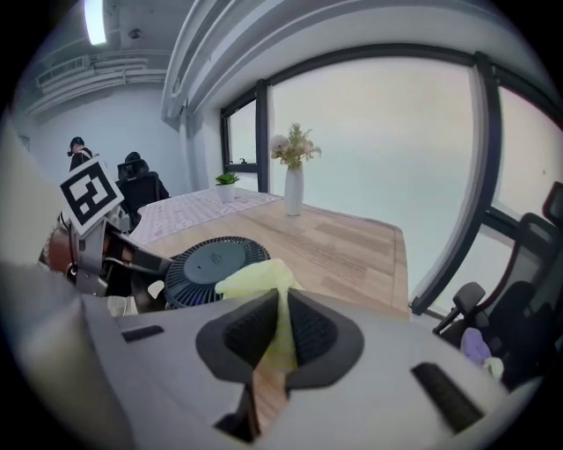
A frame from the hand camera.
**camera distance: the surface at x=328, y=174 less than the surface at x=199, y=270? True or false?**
false

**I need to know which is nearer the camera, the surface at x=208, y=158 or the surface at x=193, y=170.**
the surface at x=208, y=158

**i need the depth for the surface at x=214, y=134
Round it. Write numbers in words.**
one hundred sixty-four centimetres

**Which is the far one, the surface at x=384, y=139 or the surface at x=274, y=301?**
the surface at x=384, y=139

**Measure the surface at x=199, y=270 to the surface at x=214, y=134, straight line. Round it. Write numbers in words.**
two hundred twenty-seven centimetres

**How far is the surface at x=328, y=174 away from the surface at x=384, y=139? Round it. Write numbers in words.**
forty-six centimetres

